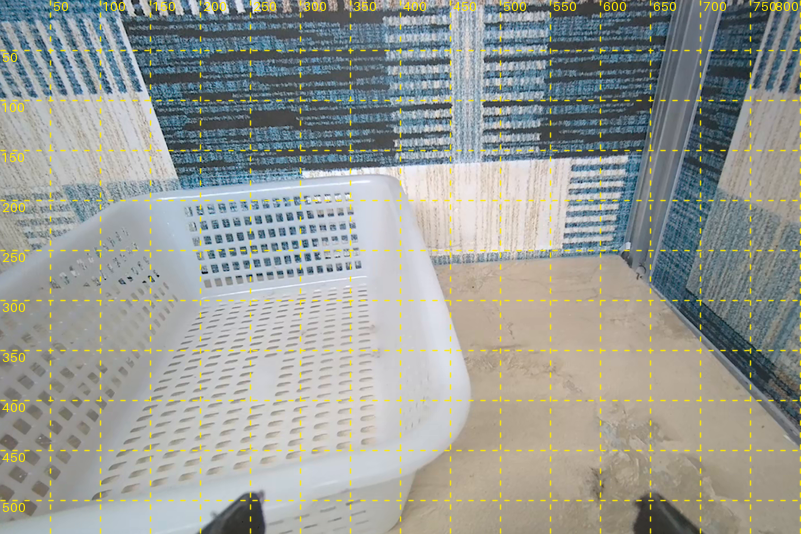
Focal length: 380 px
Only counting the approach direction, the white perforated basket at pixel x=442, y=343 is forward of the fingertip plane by 10.2 centimetres.
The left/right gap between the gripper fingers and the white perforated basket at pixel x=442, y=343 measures 0.6 centimetres to the left.
